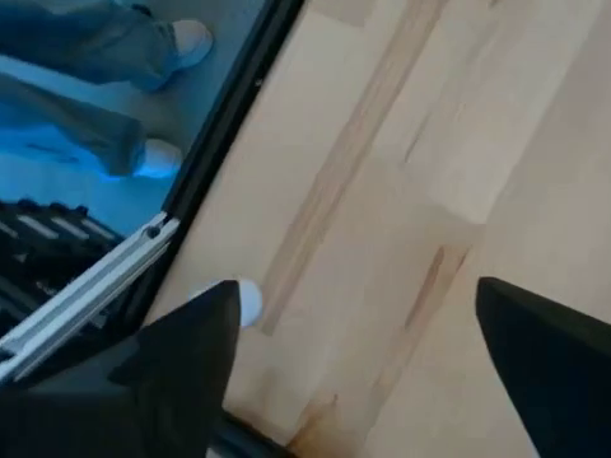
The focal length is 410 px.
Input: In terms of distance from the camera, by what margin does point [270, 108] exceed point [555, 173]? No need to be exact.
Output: 2 inches
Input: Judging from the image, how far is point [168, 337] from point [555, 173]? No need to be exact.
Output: 11 inches
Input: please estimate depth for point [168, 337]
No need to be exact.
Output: 3 inches
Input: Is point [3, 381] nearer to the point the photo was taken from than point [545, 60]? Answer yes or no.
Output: yes
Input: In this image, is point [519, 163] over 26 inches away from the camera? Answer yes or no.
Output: no
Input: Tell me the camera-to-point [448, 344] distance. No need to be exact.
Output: 11 inches
